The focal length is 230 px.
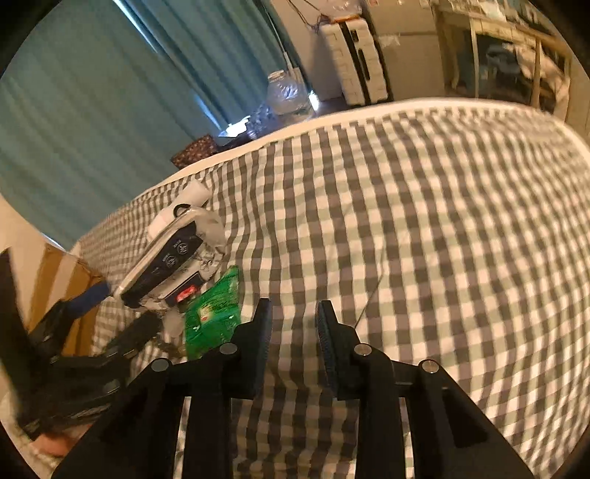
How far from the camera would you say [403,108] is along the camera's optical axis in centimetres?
19.2

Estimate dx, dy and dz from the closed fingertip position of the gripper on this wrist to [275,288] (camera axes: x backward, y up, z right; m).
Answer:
(-0.041, 0.004, -0.016)

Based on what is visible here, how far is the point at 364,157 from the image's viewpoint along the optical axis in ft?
0.57

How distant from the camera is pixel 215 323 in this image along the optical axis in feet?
0.56

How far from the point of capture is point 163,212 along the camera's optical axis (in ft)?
0.78

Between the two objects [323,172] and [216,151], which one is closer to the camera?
[323,172]

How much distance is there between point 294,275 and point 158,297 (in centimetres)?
13.0

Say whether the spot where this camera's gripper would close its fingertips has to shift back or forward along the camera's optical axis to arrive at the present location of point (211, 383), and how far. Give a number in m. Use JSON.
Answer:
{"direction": "back", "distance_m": 0.072}

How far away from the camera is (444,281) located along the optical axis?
0.407 ft

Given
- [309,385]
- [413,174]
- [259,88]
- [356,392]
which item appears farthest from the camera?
[259,88]

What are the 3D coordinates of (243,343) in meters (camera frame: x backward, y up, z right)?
(-0.082, -0.038, -0.020)

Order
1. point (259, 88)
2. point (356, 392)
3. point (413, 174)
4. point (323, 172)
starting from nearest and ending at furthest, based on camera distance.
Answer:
point (356, 392), point (413, 174), point (323, 172), point (259, 88)

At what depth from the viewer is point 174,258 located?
0.17 meters

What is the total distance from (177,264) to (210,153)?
159.6 centimetres

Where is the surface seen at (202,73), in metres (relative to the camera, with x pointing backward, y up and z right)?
(-1.357, 1.413, -0.757)

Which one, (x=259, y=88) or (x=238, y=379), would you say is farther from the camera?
(x=259, y=88)

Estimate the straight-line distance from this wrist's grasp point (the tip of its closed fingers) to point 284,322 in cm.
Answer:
3.4

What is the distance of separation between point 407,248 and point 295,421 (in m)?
0.14

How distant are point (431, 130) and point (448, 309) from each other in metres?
0.15

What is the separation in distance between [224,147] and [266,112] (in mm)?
446

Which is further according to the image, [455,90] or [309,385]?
[455,90]

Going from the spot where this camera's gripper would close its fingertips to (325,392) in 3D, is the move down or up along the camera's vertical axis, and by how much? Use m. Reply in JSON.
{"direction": "down", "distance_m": 0.058}

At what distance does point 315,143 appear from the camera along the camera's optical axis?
201 millimetres

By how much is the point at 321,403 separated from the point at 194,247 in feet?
0.51

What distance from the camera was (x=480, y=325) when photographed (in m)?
0.10

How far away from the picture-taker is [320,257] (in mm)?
165

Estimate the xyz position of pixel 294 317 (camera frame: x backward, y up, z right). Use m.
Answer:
(-0.156, -0.051, -0.001)
